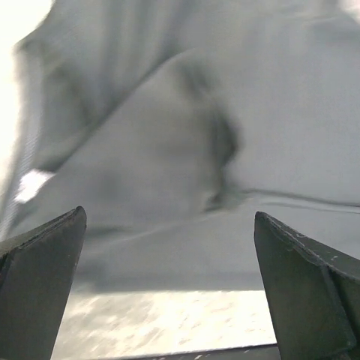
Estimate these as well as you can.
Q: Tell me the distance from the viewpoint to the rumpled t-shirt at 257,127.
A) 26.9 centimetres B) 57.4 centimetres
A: A
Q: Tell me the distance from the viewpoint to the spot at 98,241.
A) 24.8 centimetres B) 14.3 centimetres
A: A
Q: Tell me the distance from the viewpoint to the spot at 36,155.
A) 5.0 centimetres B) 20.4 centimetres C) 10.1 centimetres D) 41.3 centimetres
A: B
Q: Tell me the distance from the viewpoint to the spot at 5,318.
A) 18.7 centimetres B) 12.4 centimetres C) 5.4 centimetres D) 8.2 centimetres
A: D
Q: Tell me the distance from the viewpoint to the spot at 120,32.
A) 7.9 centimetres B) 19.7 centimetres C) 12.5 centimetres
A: B
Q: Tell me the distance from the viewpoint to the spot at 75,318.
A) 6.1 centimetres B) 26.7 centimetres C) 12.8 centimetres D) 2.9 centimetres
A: B
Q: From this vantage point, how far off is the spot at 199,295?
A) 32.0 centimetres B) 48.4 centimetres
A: A
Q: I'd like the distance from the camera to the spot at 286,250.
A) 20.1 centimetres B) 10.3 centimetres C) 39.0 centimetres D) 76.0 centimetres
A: B
